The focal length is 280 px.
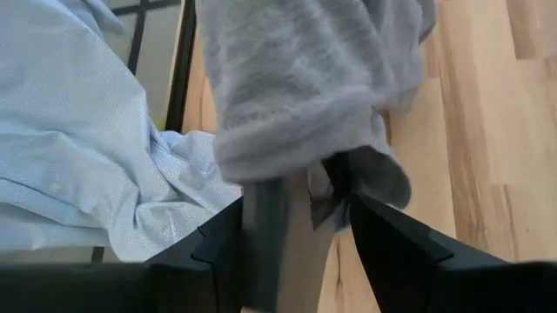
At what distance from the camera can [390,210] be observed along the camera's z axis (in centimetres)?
8.8

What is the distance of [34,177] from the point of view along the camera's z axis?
1.209 feet

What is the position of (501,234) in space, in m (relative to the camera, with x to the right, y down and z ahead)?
(0.257, 0.088, 0.324)

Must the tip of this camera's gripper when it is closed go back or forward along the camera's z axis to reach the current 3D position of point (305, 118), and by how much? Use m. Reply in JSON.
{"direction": "back", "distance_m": 0.033}

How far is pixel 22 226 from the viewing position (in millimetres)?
371

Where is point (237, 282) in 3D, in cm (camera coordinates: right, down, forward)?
(-1.2, 3.3, 7.6)

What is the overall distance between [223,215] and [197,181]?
1.094ft

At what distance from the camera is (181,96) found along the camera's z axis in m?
0.496

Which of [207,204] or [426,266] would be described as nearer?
[426,266]

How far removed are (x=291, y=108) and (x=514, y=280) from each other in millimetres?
57

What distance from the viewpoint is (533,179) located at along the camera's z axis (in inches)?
12.93

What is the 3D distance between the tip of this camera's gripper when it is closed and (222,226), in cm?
4.3

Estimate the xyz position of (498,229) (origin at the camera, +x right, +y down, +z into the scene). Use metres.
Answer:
(0.255, 0.082, 0.327)

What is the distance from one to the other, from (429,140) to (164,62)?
0.471 metres

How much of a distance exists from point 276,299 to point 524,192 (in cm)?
37.9

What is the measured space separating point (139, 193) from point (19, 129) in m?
0.161

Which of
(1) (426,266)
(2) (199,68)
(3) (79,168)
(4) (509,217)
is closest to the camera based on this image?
(1) (426,266)

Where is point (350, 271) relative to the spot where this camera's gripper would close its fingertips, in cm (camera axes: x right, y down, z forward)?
(7.9, 12.6, 25.1)

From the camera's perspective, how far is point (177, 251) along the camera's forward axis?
0.203ft

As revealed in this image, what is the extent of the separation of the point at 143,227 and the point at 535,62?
1.868 ft

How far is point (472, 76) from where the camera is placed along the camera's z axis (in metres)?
0.376

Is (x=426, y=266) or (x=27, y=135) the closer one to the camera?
(x=426, y=266)

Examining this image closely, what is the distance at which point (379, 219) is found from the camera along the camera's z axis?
82mm

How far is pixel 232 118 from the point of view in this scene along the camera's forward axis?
0.076 m

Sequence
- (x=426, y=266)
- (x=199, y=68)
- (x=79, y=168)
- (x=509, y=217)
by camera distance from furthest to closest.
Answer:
(x=199, y=68) → (x=79, y=168) → (x=509, y=217) → (x=426, y=266)

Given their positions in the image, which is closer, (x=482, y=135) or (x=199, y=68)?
(x=482, y=135)

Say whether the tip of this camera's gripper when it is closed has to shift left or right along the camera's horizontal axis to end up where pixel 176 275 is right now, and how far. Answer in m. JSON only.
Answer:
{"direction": "left", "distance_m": 0.025}
